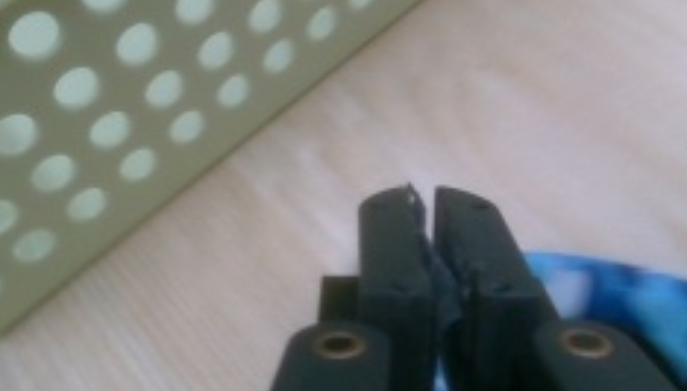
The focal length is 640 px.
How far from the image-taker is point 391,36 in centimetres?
19.2

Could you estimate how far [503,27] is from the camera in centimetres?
18.8

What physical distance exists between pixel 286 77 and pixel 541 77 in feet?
0.23

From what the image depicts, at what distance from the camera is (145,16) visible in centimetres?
12.6

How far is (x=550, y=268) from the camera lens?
148 mm

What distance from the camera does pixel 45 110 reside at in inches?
4.93

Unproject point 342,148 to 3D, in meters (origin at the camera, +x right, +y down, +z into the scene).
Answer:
(0.000, -0.013, 0.176)

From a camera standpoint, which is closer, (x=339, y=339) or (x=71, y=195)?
(x=339, y=339)

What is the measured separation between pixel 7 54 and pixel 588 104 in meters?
0.14

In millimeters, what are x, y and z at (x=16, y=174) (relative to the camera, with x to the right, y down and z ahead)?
(-66, -4, 131)

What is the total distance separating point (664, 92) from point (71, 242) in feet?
0.52

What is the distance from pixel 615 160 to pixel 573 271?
36mm

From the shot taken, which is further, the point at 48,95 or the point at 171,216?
the point at 171,216

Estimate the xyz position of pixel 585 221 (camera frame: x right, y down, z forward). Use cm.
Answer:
(6.0, 0.7, 15.6)

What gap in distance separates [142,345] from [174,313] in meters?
0.01

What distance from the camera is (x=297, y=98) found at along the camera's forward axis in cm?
18.6

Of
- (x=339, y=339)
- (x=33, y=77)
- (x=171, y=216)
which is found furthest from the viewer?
(x=171, y=216)

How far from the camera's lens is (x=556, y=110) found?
17.2 cm

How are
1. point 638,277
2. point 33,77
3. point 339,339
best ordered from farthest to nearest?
point 638,277 → point 33,77 → point 339,339

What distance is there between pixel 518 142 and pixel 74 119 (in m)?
0.11

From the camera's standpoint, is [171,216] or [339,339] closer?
[339,339]

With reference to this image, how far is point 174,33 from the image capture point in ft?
0.44

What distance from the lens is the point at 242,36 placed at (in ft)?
0.49
